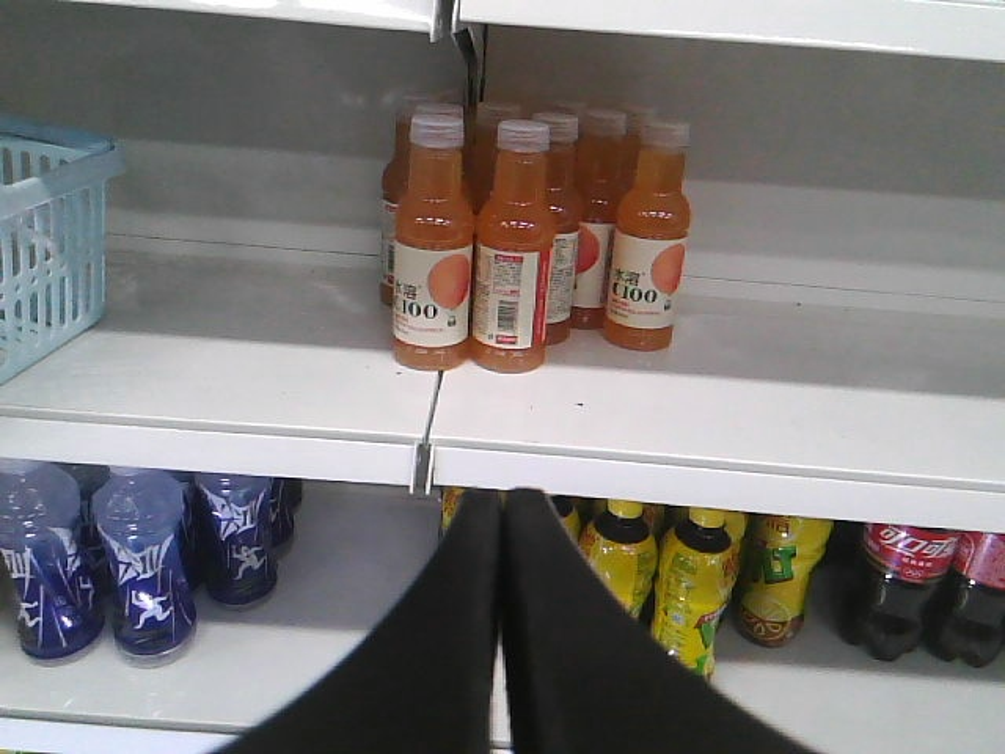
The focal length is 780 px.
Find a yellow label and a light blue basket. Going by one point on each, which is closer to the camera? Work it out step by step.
Yellow label: pixel (693, 580), depth ≈ 65.6 cm
Light blue basket: pixel (43, 189), depth ≈ 55.5 cm
Comparison: 55.5 < 65.6
Answer: light blue basket
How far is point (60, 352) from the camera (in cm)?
61.9
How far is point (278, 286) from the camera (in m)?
0.78
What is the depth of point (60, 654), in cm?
70.0
